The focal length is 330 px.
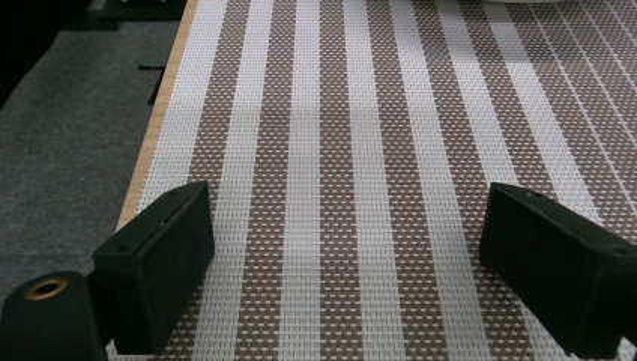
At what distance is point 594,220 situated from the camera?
10.4 cm

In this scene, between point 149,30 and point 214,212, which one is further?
point 149,30

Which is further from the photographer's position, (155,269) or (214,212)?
(214,212)

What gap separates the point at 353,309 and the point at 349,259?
14mm

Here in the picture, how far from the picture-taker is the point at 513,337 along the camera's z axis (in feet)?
0.287

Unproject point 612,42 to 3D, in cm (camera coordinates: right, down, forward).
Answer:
(13.1, -6.2, 14.5)

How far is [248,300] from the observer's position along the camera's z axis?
0.303 ft

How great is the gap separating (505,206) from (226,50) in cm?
12.4

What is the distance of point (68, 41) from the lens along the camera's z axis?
111.4 centimetres

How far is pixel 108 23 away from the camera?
115.7 centimetres

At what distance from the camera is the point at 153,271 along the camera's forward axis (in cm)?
6.2

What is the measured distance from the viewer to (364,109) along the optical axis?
12.6cm

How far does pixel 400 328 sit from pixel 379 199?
0.128ft

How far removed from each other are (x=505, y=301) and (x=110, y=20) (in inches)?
58.02

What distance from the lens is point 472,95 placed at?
0.130 metres

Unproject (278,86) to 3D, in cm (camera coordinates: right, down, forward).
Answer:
(-1.6, -3.8, 13.2)

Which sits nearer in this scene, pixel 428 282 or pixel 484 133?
pixel 428 282

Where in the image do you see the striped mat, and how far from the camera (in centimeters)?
(361, 151), 11.7 centimeters
